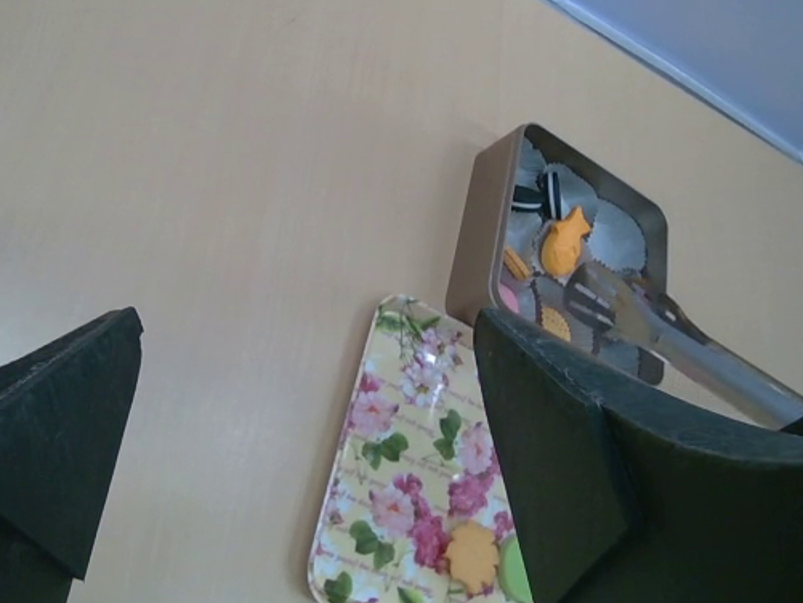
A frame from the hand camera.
As seen in the photo, from the green cookie at x=513, y=582 the gripper is off to the left.
Horizontal side of the fingertips where the orange shaped cookie at x=472, y=554 appears: right
